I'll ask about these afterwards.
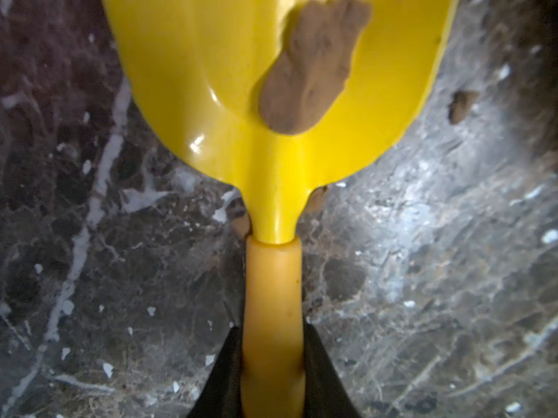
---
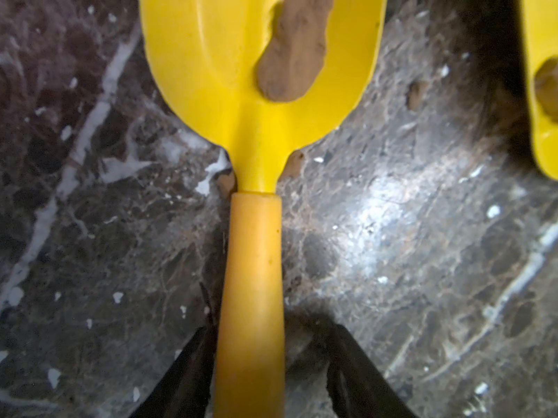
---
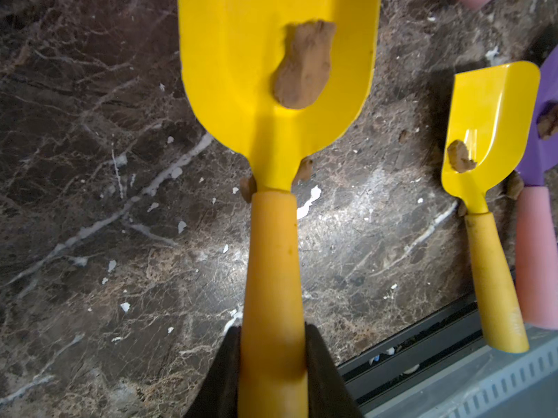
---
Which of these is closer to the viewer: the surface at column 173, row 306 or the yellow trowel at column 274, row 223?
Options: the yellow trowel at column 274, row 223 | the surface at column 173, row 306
the yellow trowel at column 274, row 223
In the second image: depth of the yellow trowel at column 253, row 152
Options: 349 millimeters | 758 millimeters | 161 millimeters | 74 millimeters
74 millimeters
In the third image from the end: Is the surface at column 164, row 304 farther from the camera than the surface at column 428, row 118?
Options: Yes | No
Yes
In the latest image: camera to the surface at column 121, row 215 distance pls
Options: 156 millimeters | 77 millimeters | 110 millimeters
156 millimeters
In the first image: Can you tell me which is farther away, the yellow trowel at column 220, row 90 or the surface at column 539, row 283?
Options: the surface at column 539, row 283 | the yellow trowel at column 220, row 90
the surface at column 539, row 283
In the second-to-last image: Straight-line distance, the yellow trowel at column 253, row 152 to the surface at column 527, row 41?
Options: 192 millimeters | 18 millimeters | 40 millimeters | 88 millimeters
88 millimeters
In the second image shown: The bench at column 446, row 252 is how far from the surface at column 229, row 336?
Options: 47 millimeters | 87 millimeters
87 millimeters
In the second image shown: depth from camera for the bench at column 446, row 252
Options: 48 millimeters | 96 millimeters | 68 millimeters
96 millimeters
